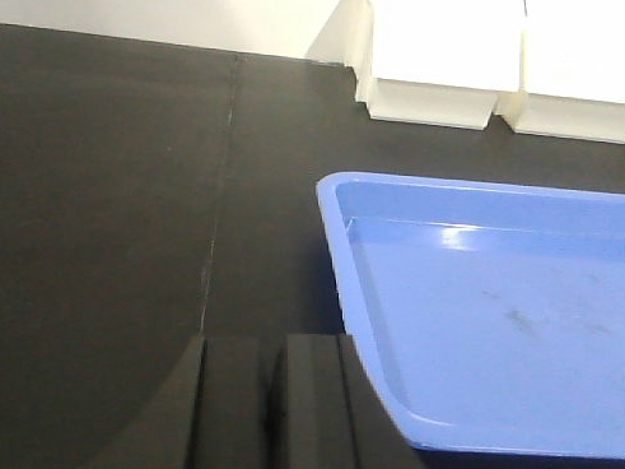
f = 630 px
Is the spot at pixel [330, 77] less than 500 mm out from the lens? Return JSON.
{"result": false}
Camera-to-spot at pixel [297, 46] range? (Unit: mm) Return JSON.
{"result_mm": 858}
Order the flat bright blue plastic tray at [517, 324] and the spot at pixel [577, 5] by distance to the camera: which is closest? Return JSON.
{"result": "flat bright blue plastic tray at [517, 324]"}
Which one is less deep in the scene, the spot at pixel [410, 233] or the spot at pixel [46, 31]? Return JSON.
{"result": "spot at pixel [410, 233]"}
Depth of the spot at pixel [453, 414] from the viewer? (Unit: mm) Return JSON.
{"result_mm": 332}
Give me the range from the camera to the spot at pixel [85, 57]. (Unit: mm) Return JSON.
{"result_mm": 728}
